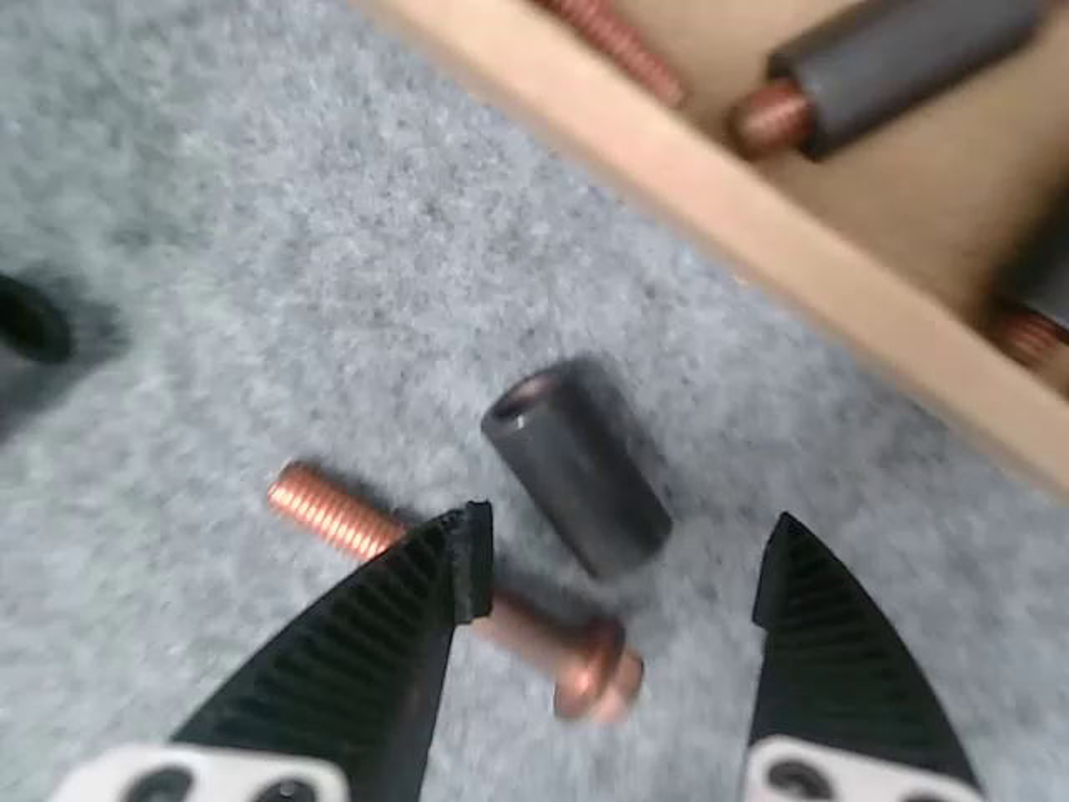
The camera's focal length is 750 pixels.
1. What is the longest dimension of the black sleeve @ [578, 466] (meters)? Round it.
About 0.04 m.
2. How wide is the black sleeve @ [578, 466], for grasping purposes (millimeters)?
About 18 mm.
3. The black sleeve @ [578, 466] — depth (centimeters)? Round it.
About 12 cm.
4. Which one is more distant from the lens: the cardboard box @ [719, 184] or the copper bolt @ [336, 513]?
The copper bolt.
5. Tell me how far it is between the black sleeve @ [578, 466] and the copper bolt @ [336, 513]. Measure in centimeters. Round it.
About 4 cm.
